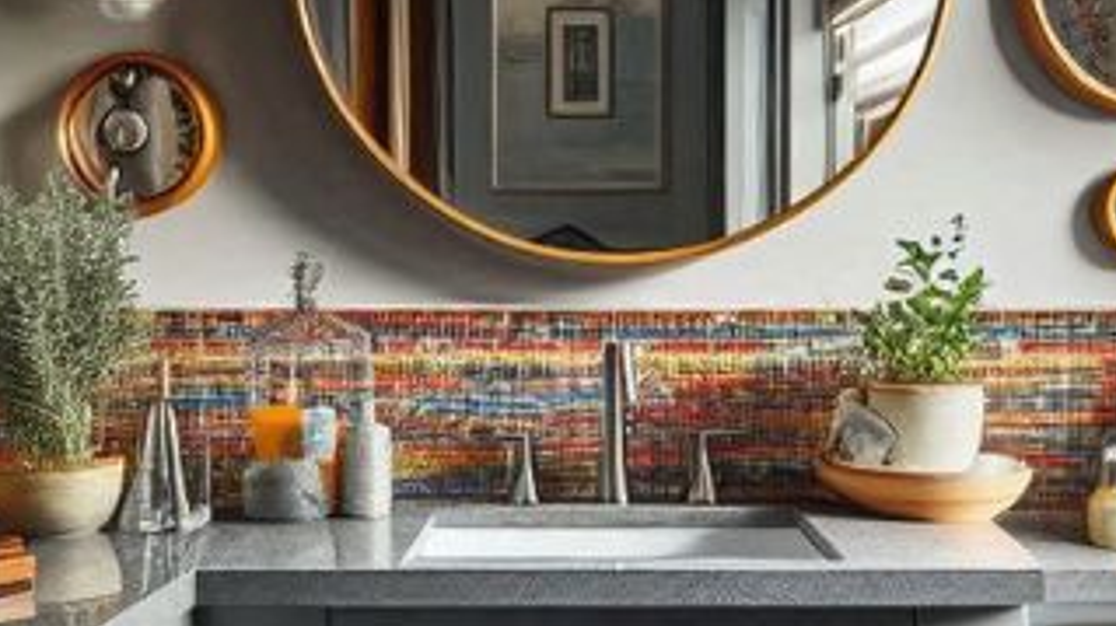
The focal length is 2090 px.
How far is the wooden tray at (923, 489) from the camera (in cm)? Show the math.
Endpoints: (818, 484), (1031, 478)
Physical size: about 28.4 cm
Size in pixels = sqrt((1031 - 818)^2 + (484 - 478)^2) = 213 px
Depth = focal length * physical size / size in pixels = 2090 * 28.4 / 213 = 278.7 cm
